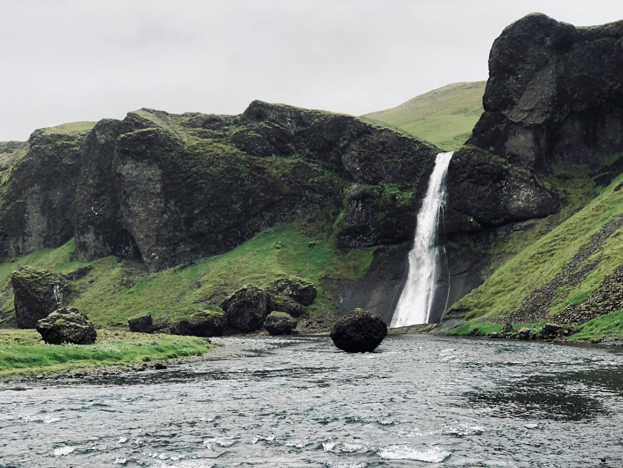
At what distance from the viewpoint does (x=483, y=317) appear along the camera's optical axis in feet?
237

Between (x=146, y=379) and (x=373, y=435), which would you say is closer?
(x=373, y=435)

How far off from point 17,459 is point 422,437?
11932 mm

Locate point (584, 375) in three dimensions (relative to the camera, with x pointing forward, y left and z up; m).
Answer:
(28.20, -14.36, -7.45)

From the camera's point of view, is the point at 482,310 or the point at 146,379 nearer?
the point at 146,379

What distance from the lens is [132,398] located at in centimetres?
2481

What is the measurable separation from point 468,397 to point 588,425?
6.45 meters

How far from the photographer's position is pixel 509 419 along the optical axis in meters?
19.0

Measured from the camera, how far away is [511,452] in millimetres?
15078

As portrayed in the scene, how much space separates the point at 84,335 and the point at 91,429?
28058 mm

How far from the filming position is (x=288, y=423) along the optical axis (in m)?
19.4

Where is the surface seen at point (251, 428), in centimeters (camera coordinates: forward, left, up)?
(1880, 212, -681)

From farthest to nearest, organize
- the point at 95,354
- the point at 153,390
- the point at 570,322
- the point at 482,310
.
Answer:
the point at 482,310
the point at 570,322
the point at 95,354
the point at 153,390

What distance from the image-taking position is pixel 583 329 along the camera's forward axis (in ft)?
169

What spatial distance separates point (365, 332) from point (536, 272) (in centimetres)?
3940

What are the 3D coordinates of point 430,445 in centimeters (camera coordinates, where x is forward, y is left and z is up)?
(1603, -356, -633)

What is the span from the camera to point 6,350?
3581 cm

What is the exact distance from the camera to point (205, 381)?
1219 inches

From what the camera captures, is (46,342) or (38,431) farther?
(46,342)

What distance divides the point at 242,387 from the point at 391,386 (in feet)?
25.5

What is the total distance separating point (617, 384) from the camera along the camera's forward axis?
25.0 m

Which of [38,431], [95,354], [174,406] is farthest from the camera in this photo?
[95,354]

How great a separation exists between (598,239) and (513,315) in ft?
48.1
